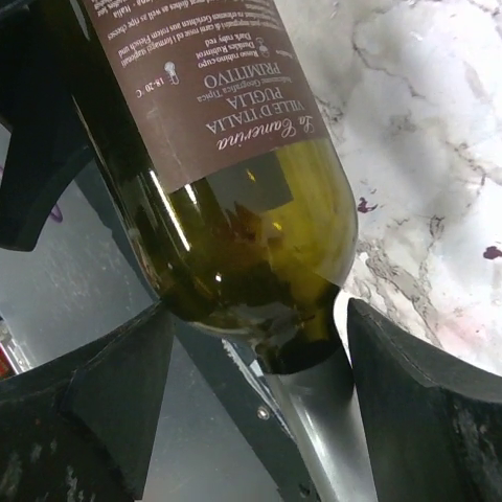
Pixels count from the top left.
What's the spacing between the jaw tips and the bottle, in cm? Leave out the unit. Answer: 6
